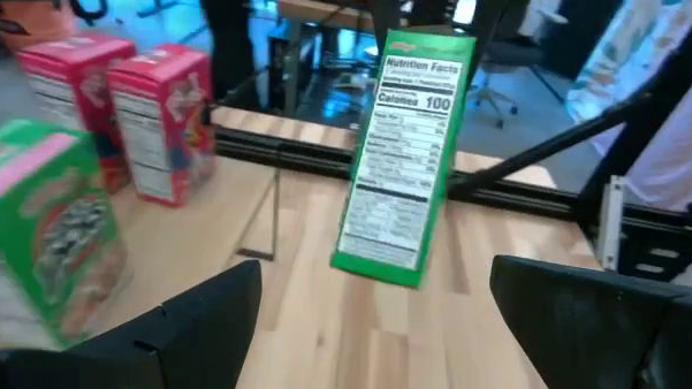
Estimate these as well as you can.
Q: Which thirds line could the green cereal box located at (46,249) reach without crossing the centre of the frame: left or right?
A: left
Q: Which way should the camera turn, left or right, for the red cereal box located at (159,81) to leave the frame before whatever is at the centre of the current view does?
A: right
